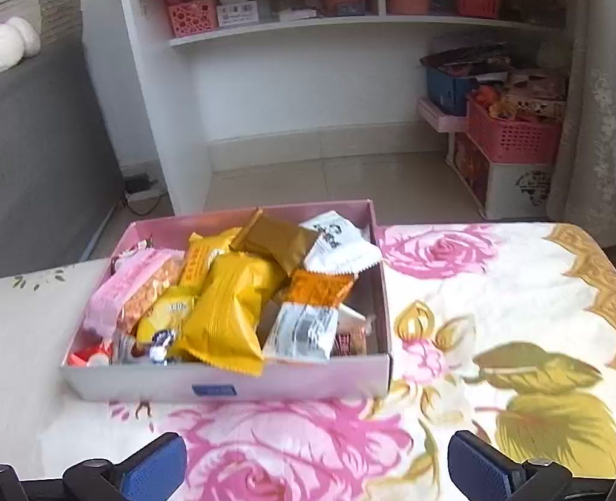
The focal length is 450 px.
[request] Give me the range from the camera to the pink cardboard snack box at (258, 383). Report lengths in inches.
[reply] 11.8 inches.
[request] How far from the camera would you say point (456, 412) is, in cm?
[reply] 29.1 centimetres.
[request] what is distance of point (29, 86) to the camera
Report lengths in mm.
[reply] 743 millimetres.
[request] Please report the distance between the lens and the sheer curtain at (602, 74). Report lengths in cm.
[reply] 64.1 centimetres.
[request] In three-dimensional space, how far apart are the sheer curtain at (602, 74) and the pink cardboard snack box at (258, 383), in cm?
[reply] 77.8 centimetres.
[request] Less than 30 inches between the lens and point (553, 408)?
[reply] Yep.
